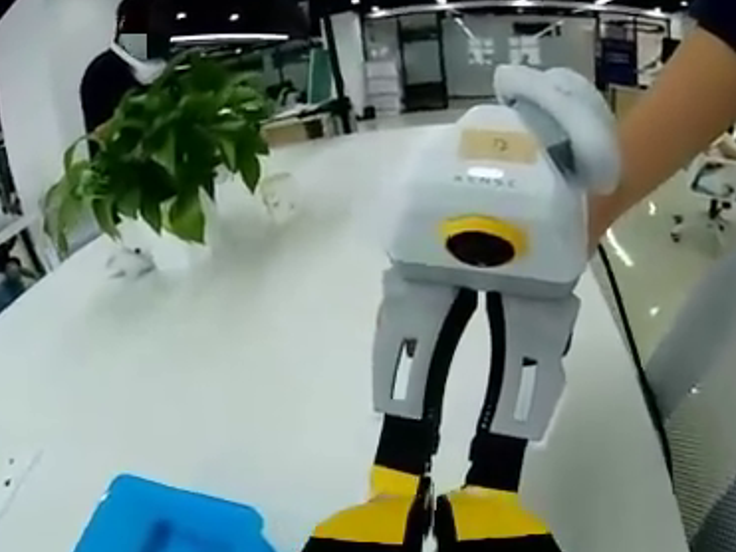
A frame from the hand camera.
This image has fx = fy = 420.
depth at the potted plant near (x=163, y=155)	475 millimetres
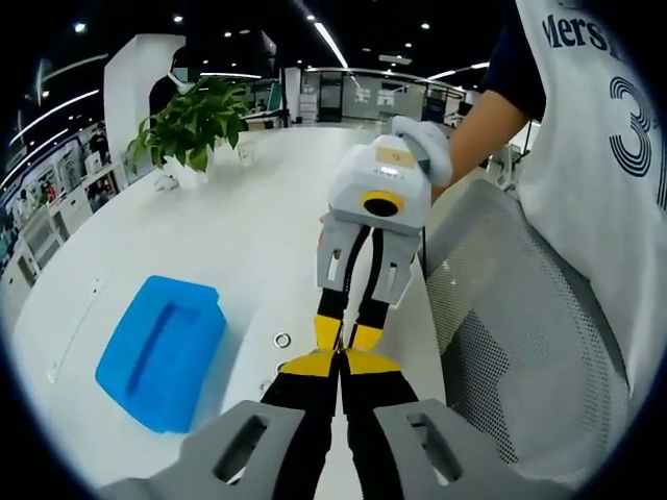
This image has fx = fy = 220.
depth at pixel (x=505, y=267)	218 millimetres
